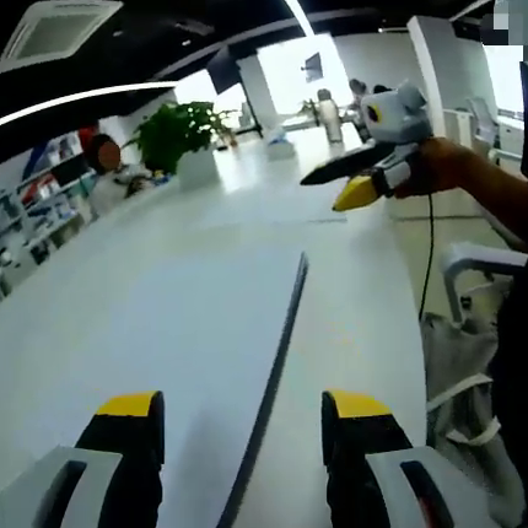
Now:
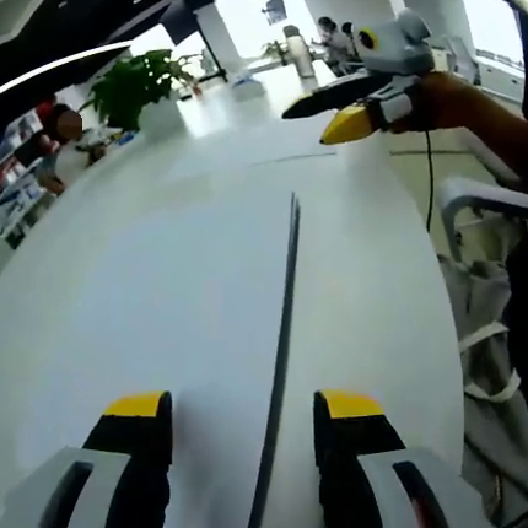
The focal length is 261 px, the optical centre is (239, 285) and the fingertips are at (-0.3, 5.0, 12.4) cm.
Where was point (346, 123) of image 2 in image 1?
[355, 191]
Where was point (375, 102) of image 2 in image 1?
[379, 171]
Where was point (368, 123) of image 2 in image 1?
[374, 190]
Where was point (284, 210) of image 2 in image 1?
[292, 266]
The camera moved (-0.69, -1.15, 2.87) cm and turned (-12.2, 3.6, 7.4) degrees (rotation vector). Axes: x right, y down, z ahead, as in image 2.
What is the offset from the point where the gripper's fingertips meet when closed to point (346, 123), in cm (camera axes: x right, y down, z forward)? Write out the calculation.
In image 1: (355, 191)
Lens distortion: too large to triangulate
Depth by eye ~ 17.0 cm
Right of the camera ~ 8.7 cm
Down from the camera ~ -13.2 cm
From the fingertips = (right, down, depth) - fingertips = (8.7, -13.2, 17.0) - (-0.3, 5.0, 12.4) = (9.0, -18.2, 4.6) cm
Would the fingertips close on that exact spot? no
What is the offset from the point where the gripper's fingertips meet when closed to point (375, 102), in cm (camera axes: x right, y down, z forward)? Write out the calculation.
In image 1: (379, 171)
Lens distortion: too large to triangulate
Depth by eye ~ 15.9 cm
Right of the camera ~ 11.5 cm
Down from the camera ~ -15.6 cm
From the fingertips = (right, down, depth) - fingertips = (11.5, -15.6, 15.9) - (-0.3, 5.0, 12.4) = (11.8, -20.6, 3.5) cm
Would the fingertips close on that exact spot? no
